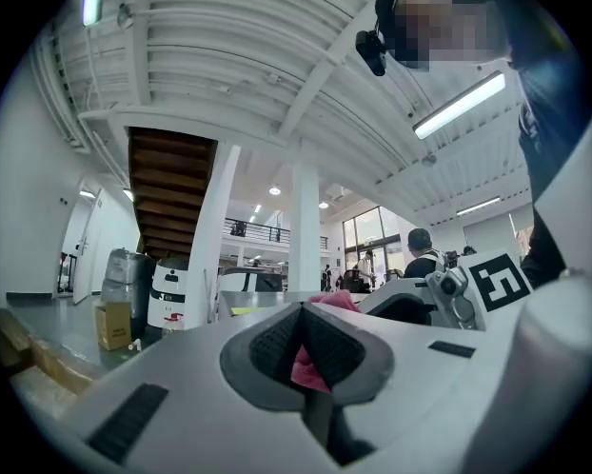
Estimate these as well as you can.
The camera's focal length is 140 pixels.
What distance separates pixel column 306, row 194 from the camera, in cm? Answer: 146.2 cm
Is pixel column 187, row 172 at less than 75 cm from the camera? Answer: no
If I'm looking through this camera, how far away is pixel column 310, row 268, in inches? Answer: 50.1 in
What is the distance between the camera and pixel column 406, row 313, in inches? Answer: 4.9 in
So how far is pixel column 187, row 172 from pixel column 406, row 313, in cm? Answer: 253.2 cm
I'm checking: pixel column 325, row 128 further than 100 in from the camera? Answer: no
